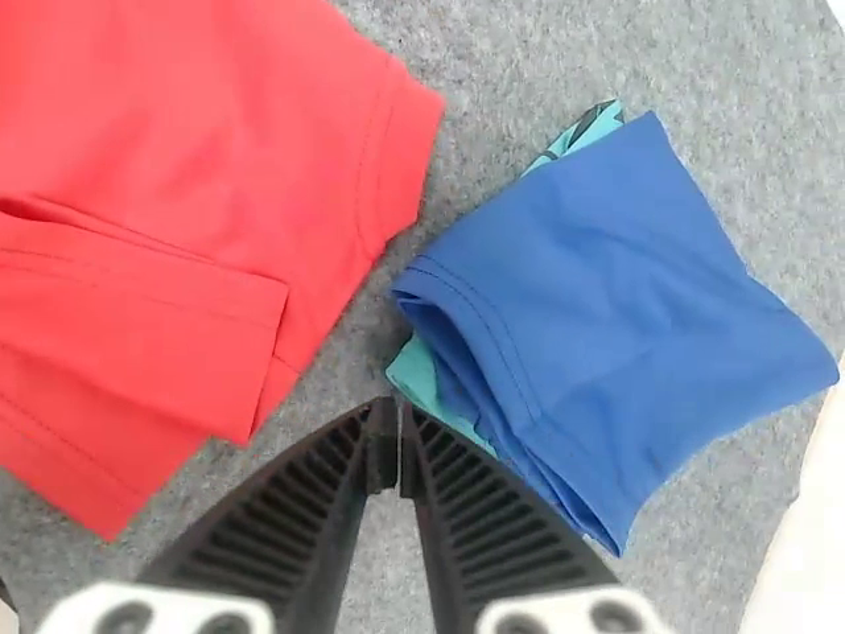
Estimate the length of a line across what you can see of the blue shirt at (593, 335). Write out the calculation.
True size ≈ 14.5 cm
Edges: (486, 202), (691, 458)
Apparent size = √((691 − 486)² + (458 − 202)²) = 328 px
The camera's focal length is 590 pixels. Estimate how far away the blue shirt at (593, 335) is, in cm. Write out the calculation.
Distance = focal length × true size / apparent size = 590 × 14.5 / 328 = 26.1 cm
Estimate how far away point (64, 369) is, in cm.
19.4
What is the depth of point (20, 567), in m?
0.197
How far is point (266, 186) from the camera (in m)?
0.232
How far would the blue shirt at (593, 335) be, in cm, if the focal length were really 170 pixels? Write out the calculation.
Distance = focal length × true size / apparent size = 170 × 14.5 / 328 = 7.5 cm
